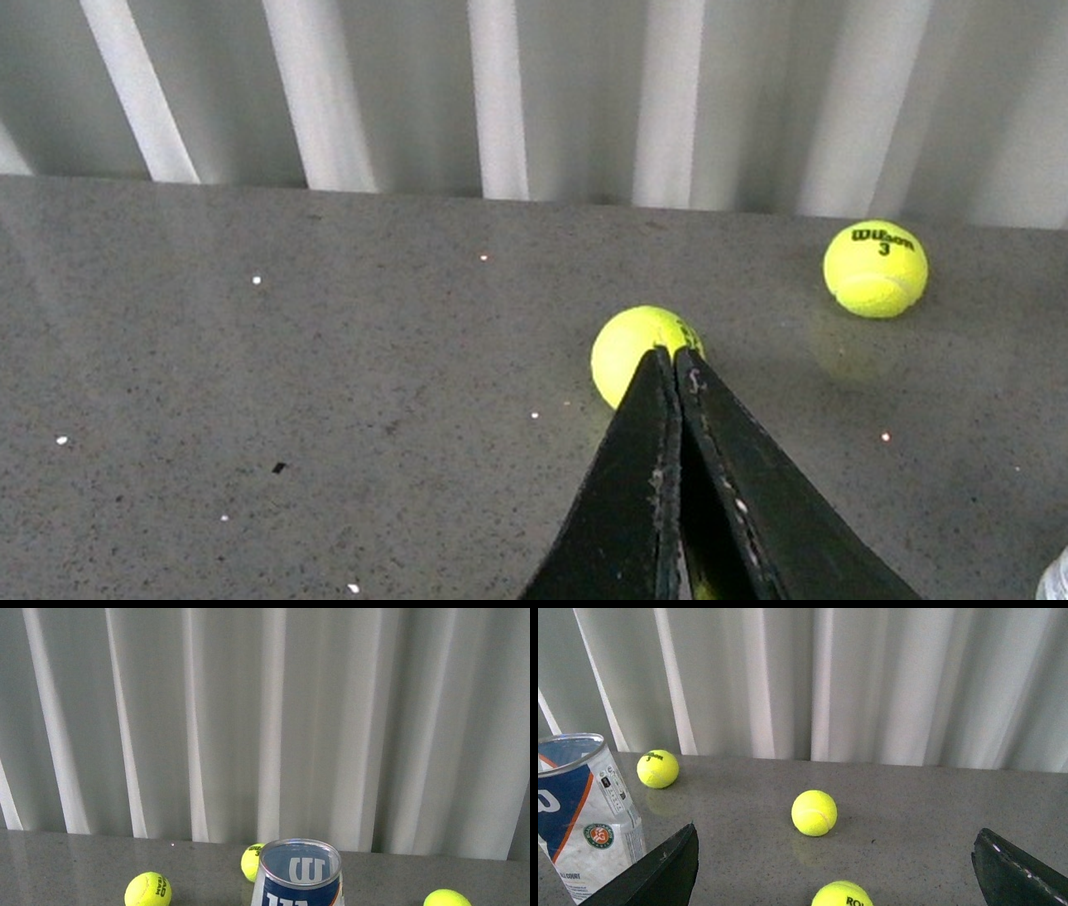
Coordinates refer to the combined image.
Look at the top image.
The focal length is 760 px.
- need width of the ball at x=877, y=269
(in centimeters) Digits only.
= 6.9
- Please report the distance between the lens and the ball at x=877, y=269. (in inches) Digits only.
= 20.2
